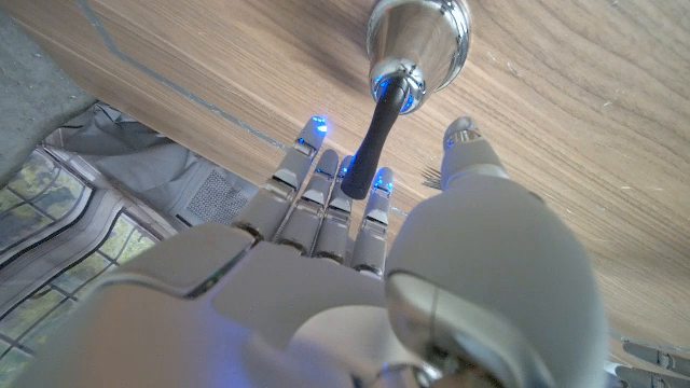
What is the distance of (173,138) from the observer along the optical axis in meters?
0.57

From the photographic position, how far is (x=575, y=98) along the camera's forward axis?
167 mm

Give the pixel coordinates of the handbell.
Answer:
(415, 44)

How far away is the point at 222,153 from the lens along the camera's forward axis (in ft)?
1.71

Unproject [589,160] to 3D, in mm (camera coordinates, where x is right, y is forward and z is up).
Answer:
(200, 200, 33)

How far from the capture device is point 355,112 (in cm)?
26.3

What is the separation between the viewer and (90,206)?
48.3cm

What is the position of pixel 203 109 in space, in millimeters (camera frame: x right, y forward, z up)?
(-241, 395, 142)

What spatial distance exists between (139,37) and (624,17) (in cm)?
46.3

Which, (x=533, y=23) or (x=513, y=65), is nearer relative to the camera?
(x=533, y=23)

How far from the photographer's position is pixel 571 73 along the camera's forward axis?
0.513 feet

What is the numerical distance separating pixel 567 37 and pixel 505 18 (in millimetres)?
37

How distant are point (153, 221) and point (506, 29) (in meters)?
0.65

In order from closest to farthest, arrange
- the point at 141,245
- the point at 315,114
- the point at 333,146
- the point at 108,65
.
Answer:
the point at 315,114 → the point at 333,146 → the point at 108,65 → the point at 141,245

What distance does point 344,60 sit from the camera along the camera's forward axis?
21.6 centimetres

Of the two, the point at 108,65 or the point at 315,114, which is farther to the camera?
the point at 108,65

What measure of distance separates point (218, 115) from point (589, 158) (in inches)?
18.38

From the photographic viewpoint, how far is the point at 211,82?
12.75 inches
